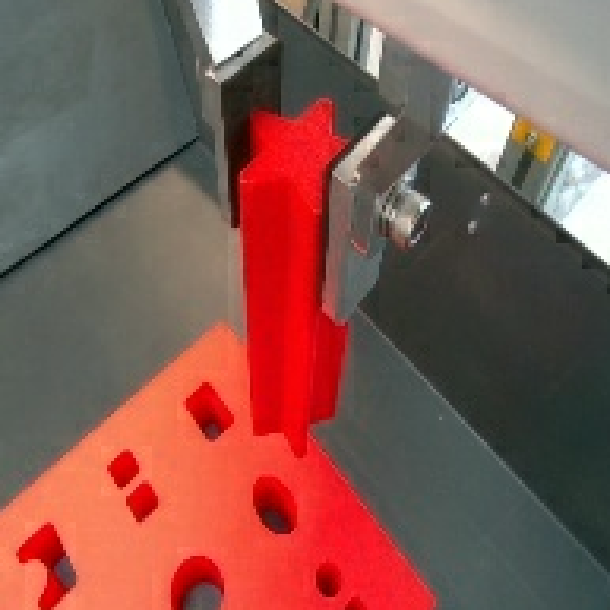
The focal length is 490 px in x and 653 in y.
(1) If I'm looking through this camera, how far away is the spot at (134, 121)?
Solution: 53.9 centimeters
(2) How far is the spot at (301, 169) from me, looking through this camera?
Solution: 12.3 centimeters
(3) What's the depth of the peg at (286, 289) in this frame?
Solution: 14.2 centimeters
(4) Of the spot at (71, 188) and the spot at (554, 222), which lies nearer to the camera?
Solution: the spot at (554, 222)
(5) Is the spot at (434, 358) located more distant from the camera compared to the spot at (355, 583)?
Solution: yes
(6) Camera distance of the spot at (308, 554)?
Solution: 32.6 centimeters
